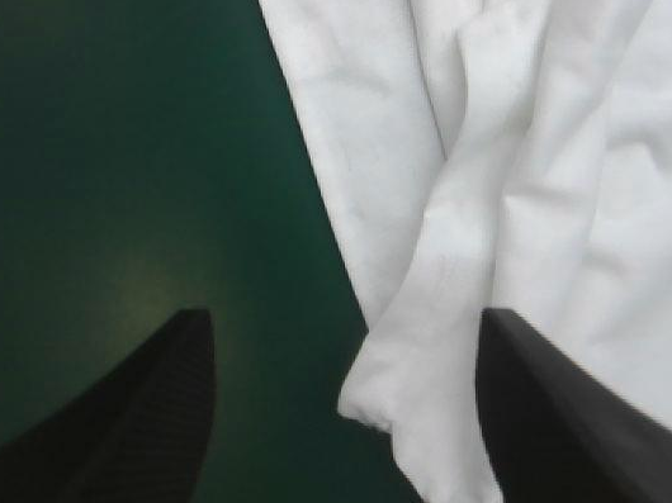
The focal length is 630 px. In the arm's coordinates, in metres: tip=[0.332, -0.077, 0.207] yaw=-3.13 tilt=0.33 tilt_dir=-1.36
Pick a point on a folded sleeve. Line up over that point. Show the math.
Folded sleeve: pixel (452, 333)
Where the gripper would land: (369, 257)
Offset right in the picture ≈ 0.031 m
Offset up in the picture ≈ -0.029 m
Picture right, in the arm's axes = (cos(yaw), sin(yaw)) = (cos(-3.13), sin(-3.13)) = (-1.000, -0.012)
Picture up, in the arm's axes = (-sin(yaw), cos(yaw)) = (0.012, -1.000)
Move = offset right · picture right + offset up · picture up = 0.031 · (-1.000, -0.012) + (-0.029) · (0.012, -1.000) = (-0.031, 0.029) m
Target = tip + move = (0.332, -0.077) + (-0.031, 0.029) = (0.301, -0.048) m
Distance to move = √((-0.031)² + 0.029²) = 0.042 m
Already lined up (within 0.02 m)? 0.042 ≥ 0.02, so no
